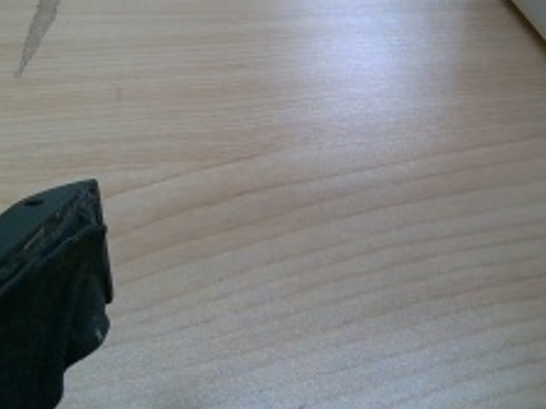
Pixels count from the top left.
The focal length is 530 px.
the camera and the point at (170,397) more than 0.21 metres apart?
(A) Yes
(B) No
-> (B) No
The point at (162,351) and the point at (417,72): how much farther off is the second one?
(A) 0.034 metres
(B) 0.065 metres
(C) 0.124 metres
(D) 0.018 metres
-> (B) 0.065 metres
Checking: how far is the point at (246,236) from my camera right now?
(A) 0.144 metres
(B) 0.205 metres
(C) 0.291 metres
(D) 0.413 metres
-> (A) 0.144 metres
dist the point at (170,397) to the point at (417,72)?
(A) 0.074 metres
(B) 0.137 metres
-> (B) 0.137 metres
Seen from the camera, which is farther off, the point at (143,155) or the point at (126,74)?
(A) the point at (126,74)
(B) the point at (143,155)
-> (A) the point at (126,74)
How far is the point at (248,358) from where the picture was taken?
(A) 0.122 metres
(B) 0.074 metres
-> (A) 0.122 metres
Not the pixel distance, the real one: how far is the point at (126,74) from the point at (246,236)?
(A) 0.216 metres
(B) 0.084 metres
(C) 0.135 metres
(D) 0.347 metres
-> (B) 0.084 metres
